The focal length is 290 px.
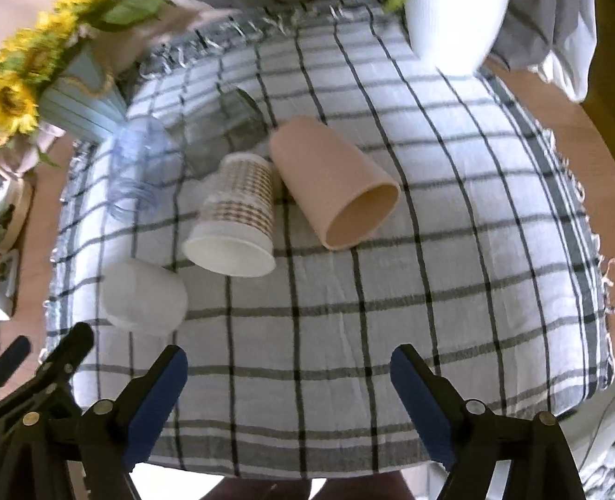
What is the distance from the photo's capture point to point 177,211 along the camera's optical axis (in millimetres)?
286

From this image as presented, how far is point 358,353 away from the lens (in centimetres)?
21.5

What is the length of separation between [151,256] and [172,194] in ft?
0.247

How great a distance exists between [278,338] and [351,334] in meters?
0.060

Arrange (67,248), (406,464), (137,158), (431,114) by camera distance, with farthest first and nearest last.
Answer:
(67,248), (431,114), (137,158), (406,464)

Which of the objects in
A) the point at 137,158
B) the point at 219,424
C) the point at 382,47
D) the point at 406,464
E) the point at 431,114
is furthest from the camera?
the point at 382,47

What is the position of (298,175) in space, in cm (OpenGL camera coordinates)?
(-0.7, 5.7, -21.6)

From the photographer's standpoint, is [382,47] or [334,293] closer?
[334,293]

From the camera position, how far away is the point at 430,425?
0.227ft

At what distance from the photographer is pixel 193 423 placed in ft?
0.693

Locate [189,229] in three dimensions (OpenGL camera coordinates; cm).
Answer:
(-12.1, 2.3, -27.6)

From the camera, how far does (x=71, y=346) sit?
114mm

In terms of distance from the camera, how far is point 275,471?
0.620ft

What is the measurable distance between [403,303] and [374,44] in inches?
14.50

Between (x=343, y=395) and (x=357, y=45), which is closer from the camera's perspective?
(x=343, y=395)

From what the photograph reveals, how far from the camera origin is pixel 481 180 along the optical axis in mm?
246

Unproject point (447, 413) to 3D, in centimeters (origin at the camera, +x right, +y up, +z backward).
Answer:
(4.1, -4.6, -6.5)

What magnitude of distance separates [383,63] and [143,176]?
1.085 ft

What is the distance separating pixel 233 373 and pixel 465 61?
0.460 m

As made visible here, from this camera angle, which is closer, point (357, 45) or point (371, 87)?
point (371, 87)

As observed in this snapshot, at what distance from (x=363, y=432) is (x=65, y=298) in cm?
39.2

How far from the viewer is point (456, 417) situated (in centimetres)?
6.3

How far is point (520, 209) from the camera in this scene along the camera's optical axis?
0.754 ft
